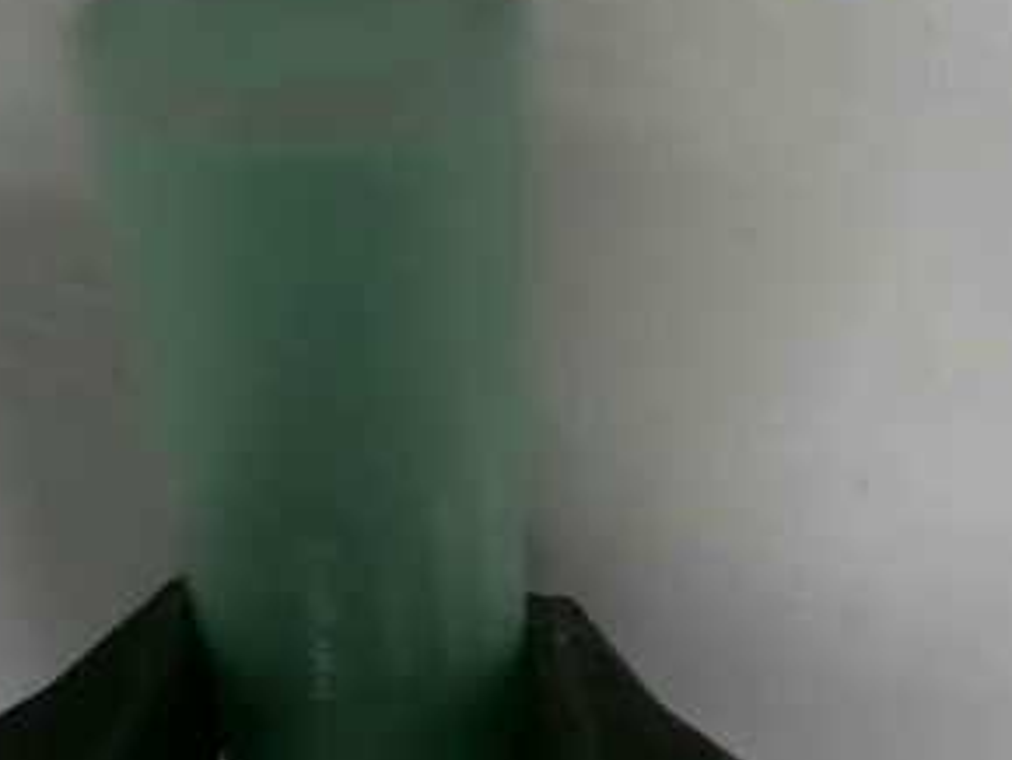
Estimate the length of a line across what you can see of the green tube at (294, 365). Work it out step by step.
True span ≈ 3.1 cm
Edge pixels: (152, 370), (519, 358)
Span in pixels = sqrt((519 - 152)^2 + (370 - 358)^2) = 367 px
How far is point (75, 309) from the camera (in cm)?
12.3
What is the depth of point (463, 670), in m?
0.123
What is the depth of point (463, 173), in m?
0.102
